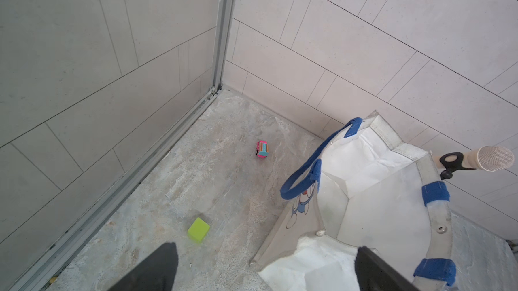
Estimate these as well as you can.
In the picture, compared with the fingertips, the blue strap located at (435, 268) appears lower.
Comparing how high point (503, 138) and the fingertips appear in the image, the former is higher.
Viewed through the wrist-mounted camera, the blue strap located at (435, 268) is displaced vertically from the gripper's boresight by 177 millimeters down.
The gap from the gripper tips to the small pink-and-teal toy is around 416 millimeters.
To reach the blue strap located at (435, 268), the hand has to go right.
